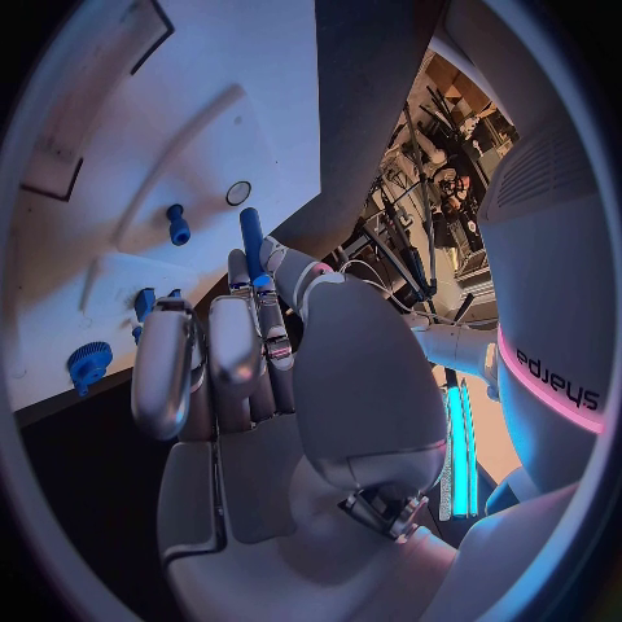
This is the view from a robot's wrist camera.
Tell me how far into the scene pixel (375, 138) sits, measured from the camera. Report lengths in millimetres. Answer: Somewhere near 175mm.
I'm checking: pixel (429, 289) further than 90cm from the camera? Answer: no
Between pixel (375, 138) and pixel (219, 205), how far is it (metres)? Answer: About 0.200m, straight-line.
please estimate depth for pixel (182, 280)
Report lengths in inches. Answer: Looks like 6.4in.
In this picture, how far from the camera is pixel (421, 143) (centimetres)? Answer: 147.6cm, roughly.
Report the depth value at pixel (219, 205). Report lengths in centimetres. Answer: It's 12.0cm away.
